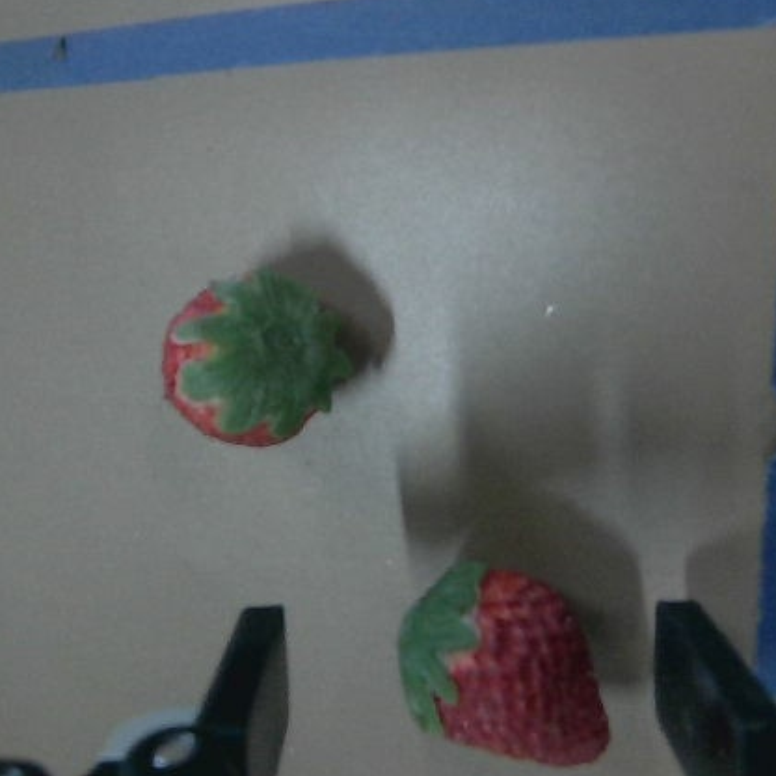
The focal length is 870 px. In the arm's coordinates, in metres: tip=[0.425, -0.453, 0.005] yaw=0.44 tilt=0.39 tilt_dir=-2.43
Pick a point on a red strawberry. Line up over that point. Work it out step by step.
Red strawberry: pixel (497, 670)
Going straight down, the gripper lands at: (468, 646)
Error right in the picture ≈ 0.008 m
Error up in the picture ≈ 0.003 m
Picture right, in the arm's axes = (cos(yaw), sin(yaw)) = (cos(0.44), sin(0.44)) = (0.905, 0.426)
Picture up, in the arm's axes = (-sin(yaw), cos(yaw)) = (-0.426, 0.905)
Move = error right × picture right + error up × picture up = 0.008 × (0.905, 0.426) + 0.003 × (-0.426, 0.905) = (0.006, 0.006) m
New position = tip + move = (0.425, -0.453) + (0.006, 0.006) = (0.431, -0.447) m
Distance to move = √(0.006² + 0.006²) = 0.008 m
Lined up to begin with (within 0.02 m)? 0.008 < 0.02, so yes
